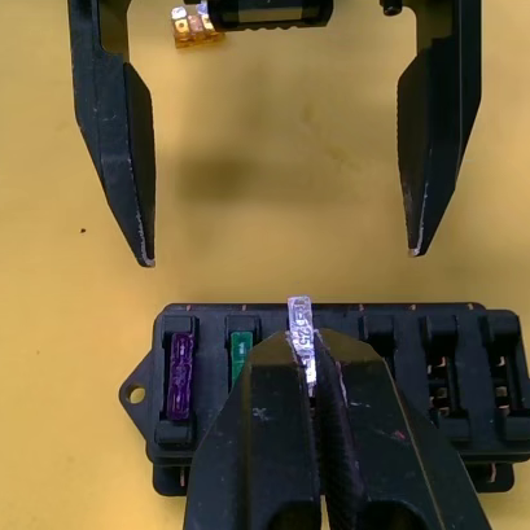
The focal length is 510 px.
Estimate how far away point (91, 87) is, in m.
0.12
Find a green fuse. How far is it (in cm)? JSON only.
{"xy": [239, 340], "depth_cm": 12.2}
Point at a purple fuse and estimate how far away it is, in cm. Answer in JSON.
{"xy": [178, 401], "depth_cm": 11.5}
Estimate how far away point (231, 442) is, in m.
0.07
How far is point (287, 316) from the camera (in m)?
0.12
